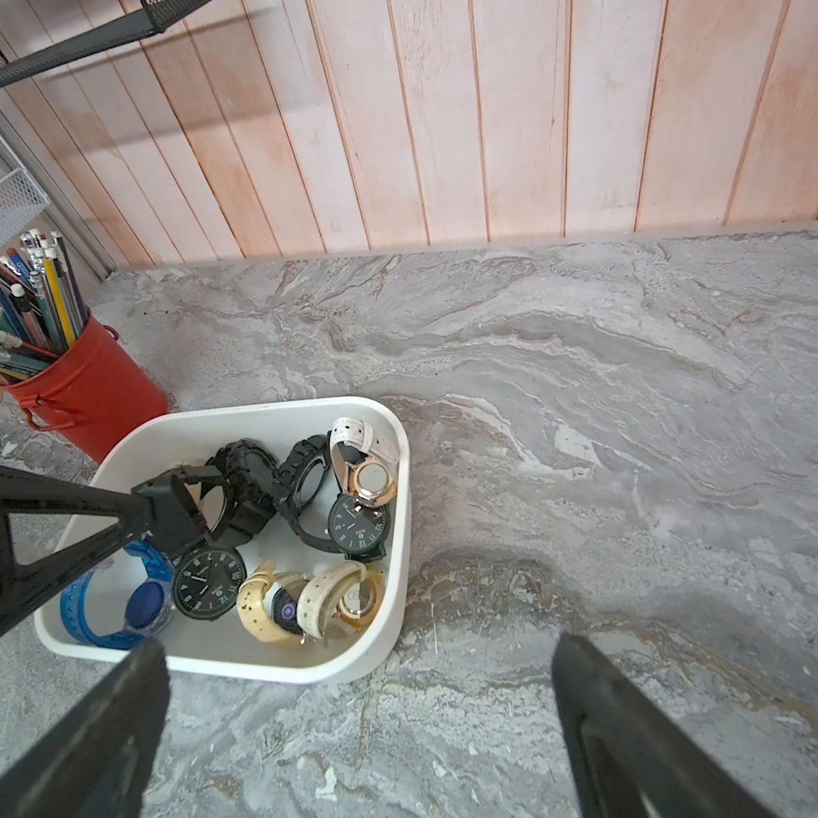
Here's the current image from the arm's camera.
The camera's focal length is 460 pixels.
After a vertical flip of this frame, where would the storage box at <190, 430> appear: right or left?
Left.
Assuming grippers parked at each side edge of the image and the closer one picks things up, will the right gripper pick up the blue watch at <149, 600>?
No.
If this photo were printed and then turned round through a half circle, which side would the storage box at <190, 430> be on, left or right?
Right.
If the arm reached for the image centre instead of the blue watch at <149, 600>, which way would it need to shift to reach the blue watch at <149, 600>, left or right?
Left.
